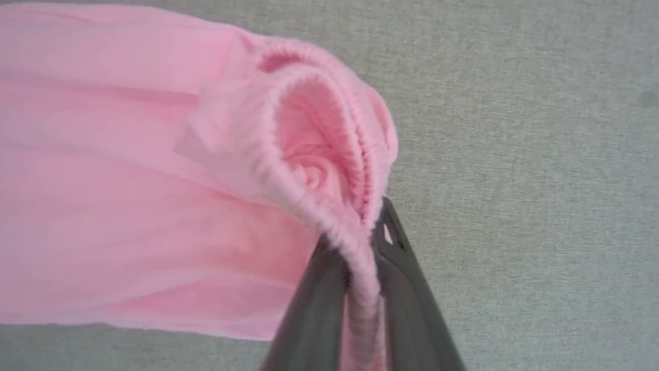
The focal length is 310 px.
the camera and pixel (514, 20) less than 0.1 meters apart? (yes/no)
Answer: no
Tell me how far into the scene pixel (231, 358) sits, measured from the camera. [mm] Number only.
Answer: 170
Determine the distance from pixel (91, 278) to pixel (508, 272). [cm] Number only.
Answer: 21.4
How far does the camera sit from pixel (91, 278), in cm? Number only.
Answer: 15.5
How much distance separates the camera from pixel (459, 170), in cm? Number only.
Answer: 15.3
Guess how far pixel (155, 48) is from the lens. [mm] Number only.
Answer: 137
